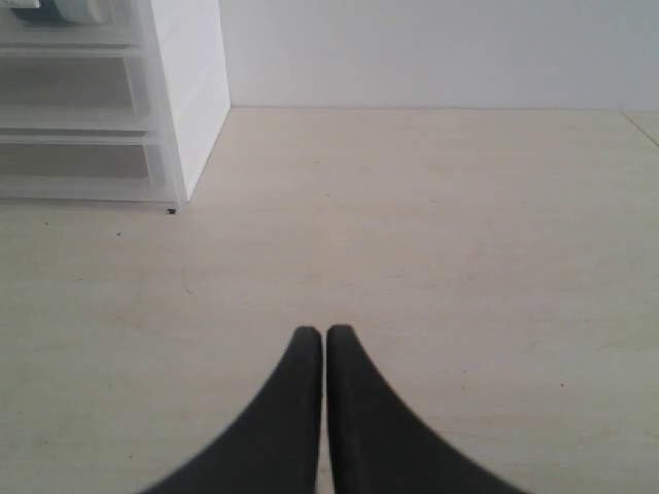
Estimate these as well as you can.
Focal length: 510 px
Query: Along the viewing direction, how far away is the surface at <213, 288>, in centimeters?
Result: Estimated at 38.8 centimeters.
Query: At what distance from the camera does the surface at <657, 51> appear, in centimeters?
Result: The surface at <657, 51> sits about 61.8 centimeters away.
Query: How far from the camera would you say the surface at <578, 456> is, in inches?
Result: 11.0 inches, roughly.
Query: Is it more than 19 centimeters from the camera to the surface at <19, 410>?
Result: Yes
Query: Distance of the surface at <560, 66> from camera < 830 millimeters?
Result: Yes
